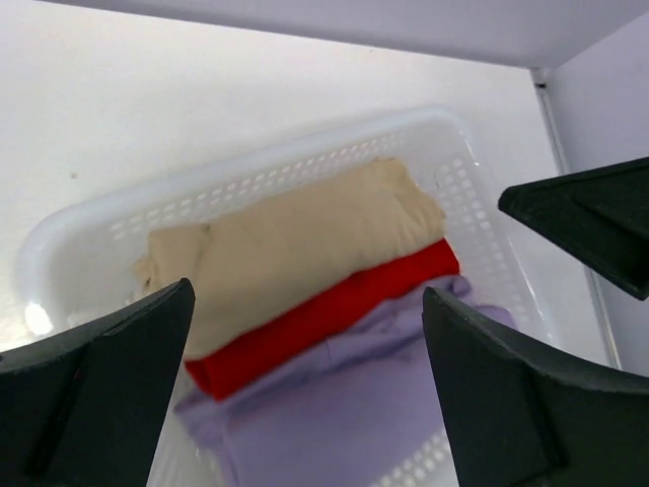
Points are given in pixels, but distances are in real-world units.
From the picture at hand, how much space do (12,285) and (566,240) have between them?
0.345 m

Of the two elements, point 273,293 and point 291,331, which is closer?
point 273,293

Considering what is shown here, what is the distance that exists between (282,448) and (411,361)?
0.347ft

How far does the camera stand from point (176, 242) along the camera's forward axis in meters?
0.239

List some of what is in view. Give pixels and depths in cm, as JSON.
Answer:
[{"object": "red t-shirt", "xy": [325, 325], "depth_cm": 29.7}, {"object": "tan roll", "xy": [305, 255], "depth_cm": 26.8}, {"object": "lavender t-shirt", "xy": [335, 407], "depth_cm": 26.0}, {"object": "basket", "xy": [92, 224], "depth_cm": 21.0}]

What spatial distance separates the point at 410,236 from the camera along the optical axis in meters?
0.308

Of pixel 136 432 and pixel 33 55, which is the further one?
pixel 33 55

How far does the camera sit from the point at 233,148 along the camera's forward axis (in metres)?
0.360

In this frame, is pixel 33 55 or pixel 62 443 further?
pixel 33 55

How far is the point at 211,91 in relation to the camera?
0.361m

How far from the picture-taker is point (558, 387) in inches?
2.46

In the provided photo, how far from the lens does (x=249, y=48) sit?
386mm

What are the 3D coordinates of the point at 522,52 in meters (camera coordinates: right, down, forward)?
(0.279, -0.260, 0.544)

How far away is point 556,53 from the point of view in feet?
1.852

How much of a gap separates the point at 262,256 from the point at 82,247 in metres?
0.102

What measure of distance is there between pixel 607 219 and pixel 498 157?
363 millimetres

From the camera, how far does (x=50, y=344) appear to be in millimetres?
85

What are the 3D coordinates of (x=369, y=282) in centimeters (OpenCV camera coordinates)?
(3.8, 3.5, 31.9)
